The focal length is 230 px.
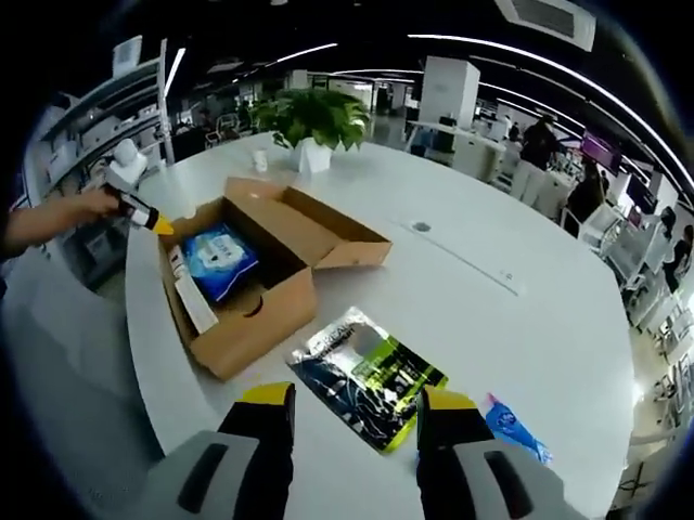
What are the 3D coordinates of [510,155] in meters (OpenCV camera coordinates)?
(1.893, -1.519, 2.044)

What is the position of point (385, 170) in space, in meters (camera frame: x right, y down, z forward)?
(0.106, -0.391, 0.758)

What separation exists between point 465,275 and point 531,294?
0.156 metres

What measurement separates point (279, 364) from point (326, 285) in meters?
0.141

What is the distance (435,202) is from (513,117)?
6617 mm

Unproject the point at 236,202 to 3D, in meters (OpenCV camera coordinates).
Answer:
(-0.217, -0.140, 0.361)

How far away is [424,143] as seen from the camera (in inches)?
137.63

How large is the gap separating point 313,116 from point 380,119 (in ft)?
19.305

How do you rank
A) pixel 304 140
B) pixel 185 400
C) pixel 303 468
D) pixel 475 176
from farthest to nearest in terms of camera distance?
pixel 475 176 → pixel 304 140 → pixel 185 400 → pixel 303 468

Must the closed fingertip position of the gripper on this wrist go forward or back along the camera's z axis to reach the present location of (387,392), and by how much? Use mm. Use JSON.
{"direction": "forward", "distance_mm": 101}

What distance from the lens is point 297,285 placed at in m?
0.237

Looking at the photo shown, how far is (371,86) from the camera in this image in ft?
14.622

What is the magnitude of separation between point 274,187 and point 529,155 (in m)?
2.694

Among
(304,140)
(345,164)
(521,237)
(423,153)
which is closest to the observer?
(521,237)

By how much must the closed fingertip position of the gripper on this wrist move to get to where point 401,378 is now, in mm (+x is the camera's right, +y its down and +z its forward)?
(41, 59, 114)

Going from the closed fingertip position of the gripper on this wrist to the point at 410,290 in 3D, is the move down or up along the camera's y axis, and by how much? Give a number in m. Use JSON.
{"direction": "up", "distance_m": 0.037}

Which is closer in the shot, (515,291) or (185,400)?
(185,400)

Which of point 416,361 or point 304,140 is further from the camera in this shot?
point 304,140

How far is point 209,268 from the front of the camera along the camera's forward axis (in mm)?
311

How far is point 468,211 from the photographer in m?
0.571

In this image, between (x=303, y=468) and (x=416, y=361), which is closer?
(x=303, y=468)

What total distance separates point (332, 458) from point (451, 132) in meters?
3.550

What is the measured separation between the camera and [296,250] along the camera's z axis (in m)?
0.257

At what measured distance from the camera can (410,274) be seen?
1.222ft

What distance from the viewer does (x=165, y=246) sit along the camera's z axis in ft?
1.027

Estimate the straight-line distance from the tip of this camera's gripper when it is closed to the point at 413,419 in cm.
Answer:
13.2

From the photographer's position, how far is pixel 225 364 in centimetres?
20.3
